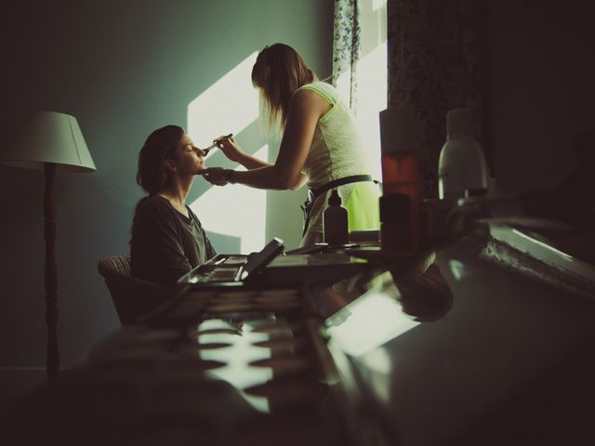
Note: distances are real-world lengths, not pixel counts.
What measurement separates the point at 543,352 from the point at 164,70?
270cm

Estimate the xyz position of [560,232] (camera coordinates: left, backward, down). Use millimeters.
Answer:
(-365, -610, 14)

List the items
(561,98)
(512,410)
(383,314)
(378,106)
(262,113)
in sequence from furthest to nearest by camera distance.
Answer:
(378,106) > (262,113) > (561,98) > (383,314) > (512,410)

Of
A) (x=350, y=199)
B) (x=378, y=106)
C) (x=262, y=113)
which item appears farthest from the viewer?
(x=378, y=106)

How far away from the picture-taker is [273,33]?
2.70 m

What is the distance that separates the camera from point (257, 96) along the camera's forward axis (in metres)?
2.68

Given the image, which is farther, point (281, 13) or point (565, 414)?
point (281, 13)

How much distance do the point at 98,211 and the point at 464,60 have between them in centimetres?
212

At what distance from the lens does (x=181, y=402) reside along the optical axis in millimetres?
267

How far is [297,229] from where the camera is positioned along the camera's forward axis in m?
2.71

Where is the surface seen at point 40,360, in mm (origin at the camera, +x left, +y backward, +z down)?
(1472, -2514, 790)

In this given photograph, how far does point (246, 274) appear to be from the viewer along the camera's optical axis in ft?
2.38

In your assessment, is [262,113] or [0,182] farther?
[0,182]

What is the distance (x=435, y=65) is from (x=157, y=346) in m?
1.54

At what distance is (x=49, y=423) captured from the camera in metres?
0.24

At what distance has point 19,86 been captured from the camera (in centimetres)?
259

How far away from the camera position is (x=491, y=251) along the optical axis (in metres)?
0.80

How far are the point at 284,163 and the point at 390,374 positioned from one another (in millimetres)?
1099

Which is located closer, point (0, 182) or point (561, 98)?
point (561, 98)

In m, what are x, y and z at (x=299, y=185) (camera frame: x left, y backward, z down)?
(-0.01, -1.88, -0.16)

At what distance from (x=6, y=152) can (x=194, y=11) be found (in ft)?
4.46

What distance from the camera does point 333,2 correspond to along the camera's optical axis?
2727mm

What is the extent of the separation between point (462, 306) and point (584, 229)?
185mm
